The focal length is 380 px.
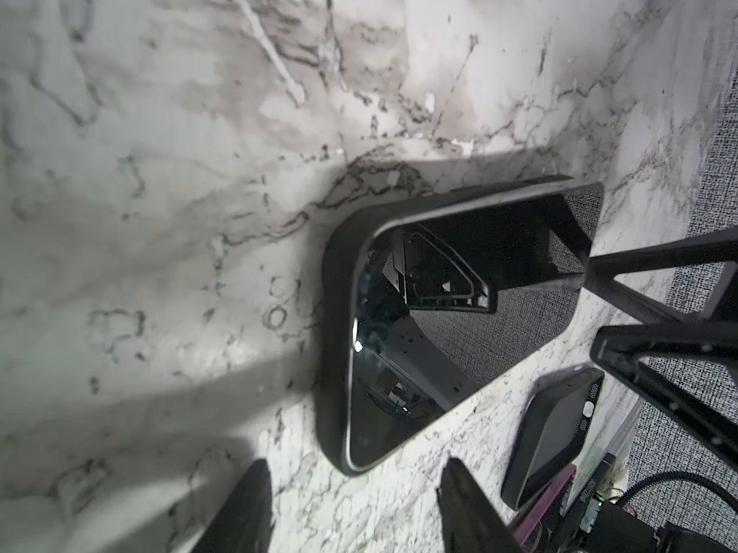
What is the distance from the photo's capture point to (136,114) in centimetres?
6.0

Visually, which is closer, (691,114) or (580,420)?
(580,420)

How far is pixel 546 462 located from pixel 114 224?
1.069 feet

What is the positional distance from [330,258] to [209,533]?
0.06 m

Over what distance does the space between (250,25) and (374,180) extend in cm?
4.5

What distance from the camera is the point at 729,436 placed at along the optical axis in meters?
0.14

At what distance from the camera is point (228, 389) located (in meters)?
0.09

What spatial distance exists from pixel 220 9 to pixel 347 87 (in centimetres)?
3.1

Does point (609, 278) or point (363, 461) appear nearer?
point (363, 461)

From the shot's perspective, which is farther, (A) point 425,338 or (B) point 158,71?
(A) point 425,338

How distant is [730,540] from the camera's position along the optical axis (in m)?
0.63

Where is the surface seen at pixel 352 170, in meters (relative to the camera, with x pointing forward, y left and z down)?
(0.095, 0.004, -0.025)

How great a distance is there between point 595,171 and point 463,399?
0.16 meters

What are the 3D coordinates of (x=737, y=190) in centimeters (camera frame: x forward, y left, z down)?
(55.7, -51.6, -11.5)

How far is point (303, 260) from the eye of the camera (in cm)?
9.2

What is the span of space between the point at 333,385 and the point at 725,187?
2.323 feet

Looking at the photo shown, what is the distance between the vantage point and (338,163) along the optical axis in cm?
9.2

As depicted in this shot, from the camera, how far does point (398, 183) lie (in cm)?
10.8

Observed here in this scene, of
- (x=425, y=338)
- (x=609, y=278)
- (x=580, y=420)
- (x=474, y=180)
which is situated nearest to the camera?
(x=425, y=338)

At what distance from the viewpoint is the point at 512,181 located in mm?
155

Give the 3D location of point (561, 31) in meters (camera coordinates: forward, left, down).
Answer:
(0.153, -0.076, -0.091)

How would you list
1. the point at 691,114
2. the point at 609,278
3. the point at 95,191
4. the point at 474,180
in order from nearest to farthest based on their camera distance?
the point at 95,191 < the point at 474,180 < the point at 609,278 < the point at 691,114

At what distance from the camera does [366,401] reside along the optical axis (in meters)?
0.10
